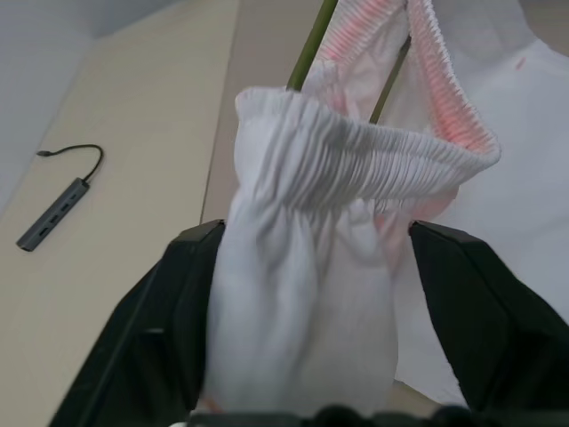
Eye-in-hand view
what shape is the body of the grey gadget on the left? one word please rectangular
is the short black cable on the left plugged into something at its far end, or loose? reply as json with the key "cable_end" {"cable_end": "loose"}
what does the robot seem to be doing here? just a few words handling a white elasticated garment
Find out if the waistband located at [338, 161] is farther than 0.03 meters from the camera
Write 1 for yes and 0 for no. 1
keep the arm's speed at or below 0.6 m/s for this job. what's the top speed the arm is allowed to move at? the arm can move at up to 0.6 m/s.
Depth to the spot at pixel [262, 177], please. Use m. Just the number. 0.074
